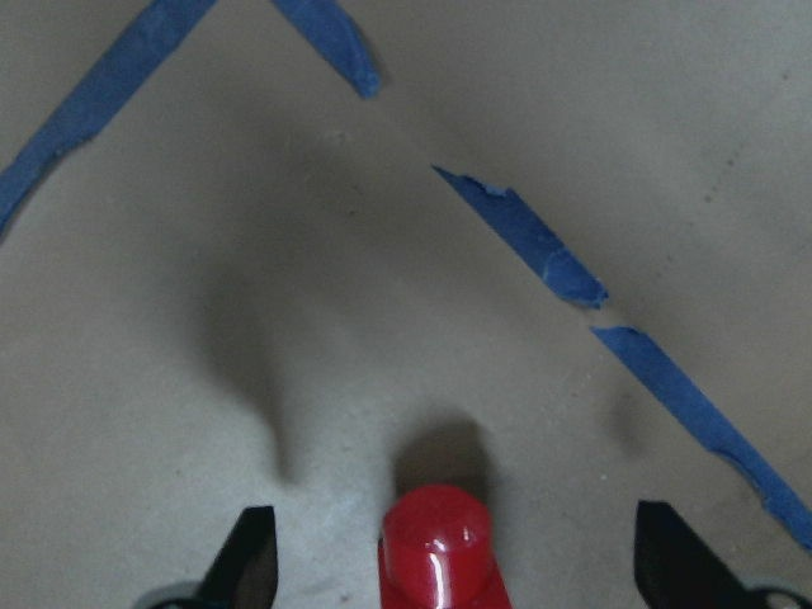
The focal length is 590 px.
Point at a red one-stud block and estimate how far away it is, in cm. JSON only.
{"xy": [435, 552], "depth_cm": 13.8}
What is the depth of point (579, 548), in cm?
17.1
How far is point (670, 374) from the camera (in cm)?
16.1
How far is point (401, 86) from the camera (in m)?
0.139
